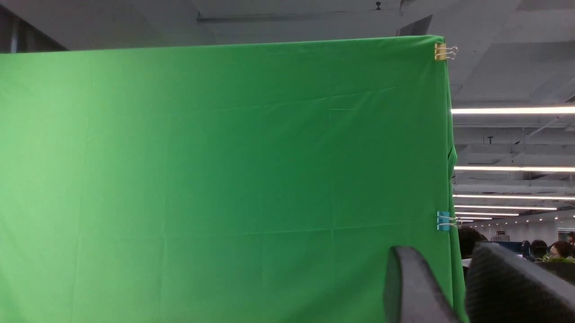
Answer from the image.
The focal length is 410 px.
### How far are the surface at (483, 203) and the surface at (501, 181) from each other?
Going straight from the surface at (483, 203) to the surface at (501, 181) covers 1.0 ft.

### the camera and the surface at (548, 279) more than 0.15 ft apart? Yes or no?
Yes

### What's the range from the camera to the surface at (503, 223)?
In camera coordinates, the surface at (503, 223) has a depth of 15.0 ft.

